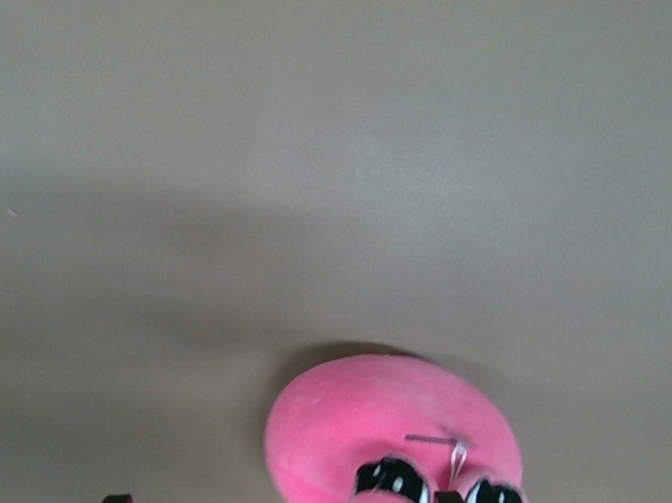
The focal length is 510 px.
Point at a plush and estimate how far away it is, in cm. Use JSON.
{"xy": [371, 431], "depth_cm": 30.7}
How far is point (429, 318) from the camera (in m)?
0.417
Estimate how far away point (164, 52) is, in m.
0.372
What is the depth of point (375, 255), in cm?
40.5
